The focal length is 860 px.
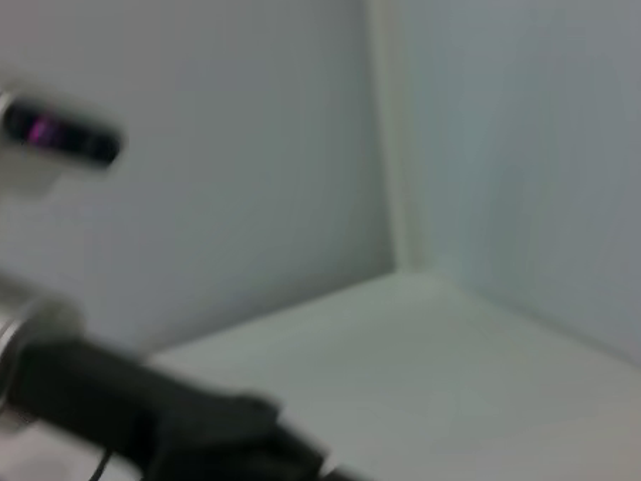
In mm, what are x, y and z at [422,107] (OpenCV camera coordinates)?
(87, -113, 728)

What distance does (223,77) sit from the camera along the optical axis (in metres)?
0.686

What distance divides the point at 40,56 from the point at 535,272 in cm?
39.4

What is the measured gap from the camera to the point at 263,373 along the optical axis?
2.228ft

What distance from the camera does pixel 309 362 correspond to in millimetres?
680

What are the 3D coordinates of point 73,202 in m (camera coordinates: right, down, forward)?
(-0.187, -0.028, 0.666)

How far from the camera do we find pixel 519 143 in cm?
63.2

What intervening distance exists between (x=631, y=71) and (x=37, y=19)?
396 mm

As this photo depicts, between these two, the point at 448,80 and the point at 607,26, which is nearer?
the point at 607,26

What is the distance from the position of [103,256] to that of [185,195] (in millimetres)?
80

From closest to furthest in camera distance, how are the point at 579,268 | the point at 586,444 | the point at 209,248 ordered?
1. the point at 586,444
2. the point at 579,268
3. the point at 209,248

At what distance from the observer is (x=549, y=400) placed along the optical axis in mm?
562

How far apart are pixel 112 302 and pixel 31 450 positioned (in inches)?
5.23

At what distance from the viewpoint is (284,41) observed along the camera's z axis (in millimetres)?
700

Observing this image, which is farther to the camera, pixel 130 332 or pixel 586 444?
pixel 130 332

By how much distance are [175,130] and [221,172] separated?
0.054 meters

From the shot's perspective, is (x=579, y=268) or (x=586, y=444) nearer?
(x=586, y=444)

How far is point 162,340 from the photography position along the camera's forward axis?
2.441 ft

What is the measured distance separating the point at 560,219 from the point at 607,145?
0.259 ft

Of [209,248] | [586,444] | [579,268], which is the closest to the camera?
[586,444]

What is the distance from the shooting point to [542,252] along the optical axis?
645 millimetres

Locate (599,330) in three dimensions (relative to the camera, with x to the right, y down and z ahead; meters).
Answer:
(0.200, 0.065, 0.611)

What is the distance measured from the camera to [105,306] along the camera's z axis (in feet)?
2.325
